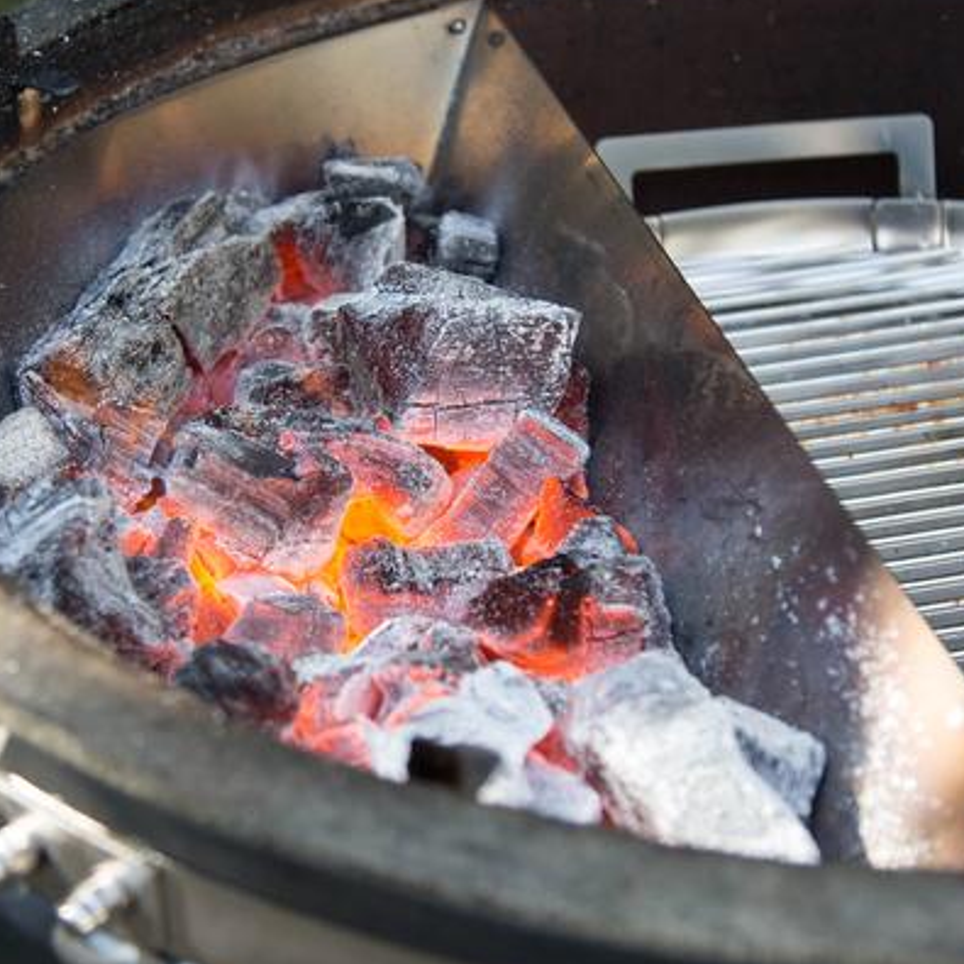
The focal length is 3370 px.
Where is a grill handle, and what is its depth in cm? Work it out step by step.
Location: (806, 147)
Edge pixels: (599, 140), (933, 179)
Apparent size = sqrt((933 - 599)^2 + (179 - 140)^2) = 336 px
Real size: about 11.6 cm
Depth = focal length * real size / apparent size = 3370 * 11.6 / 336 = 116.3 cm
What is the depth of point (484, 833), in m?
0.719
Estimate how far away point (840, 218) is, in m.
1.175
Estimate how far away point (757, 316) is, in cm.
113.8
